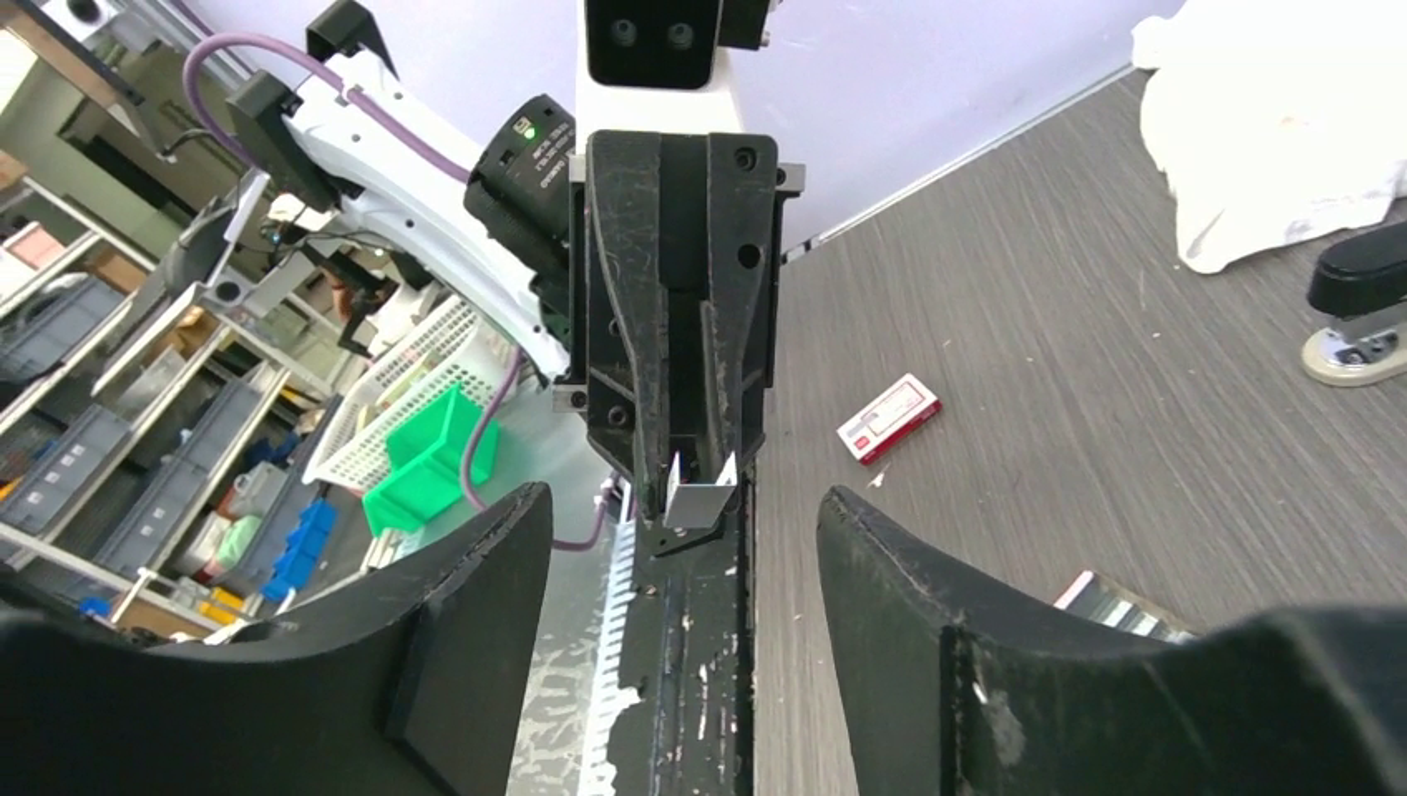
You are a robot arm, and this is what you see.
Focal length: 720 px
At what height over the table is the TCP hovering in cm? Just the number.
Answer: 27.6
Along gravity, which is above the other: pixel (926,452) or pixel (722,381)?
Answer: pixel (722,381)
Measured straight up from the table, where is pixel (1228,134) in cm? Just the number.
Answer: 2.5
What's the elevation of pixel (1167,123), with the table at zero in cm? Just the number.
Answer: 1.9
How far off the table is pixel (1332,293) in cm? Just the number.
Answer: 5.9
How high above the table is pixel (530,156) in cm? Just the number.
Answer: 31.0
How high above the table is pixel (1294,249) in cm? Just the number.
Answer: 0.0
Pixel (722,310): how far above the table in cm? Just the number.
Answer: 26.8
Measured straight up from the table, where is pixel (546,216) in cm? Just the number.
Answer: 28.9
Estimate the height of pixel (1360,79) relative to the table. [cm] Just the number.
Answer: 4.1
